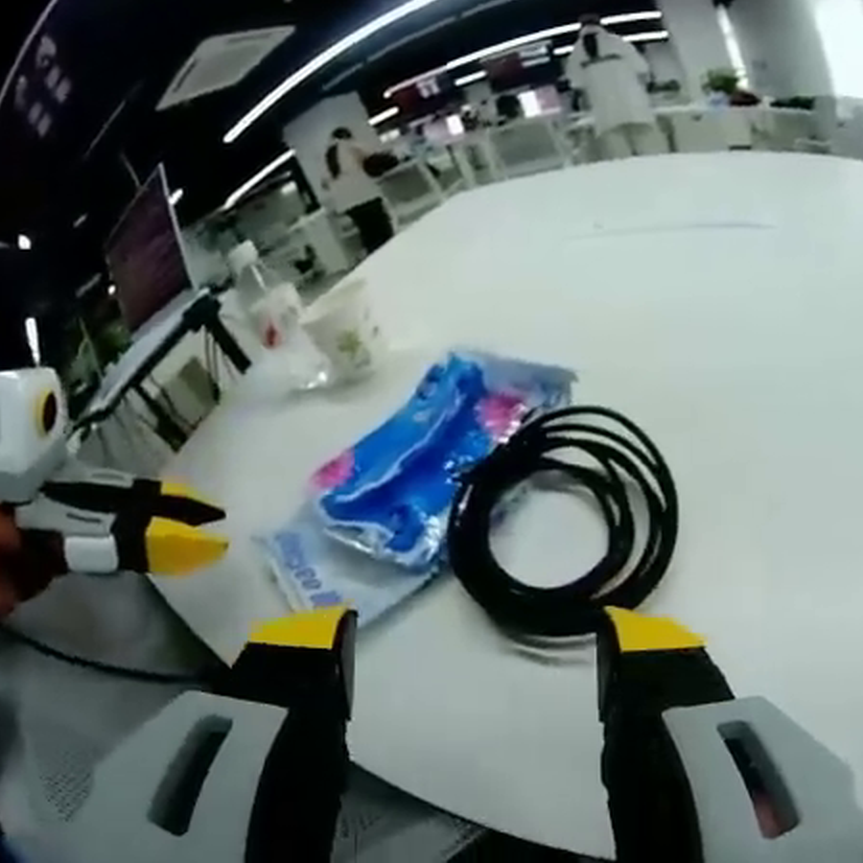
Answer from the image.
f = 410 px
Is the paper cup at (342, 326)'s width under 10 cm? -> yep
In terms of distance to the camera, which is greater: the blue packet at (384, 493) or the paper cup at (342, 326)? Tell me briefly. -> That's the paper cup.
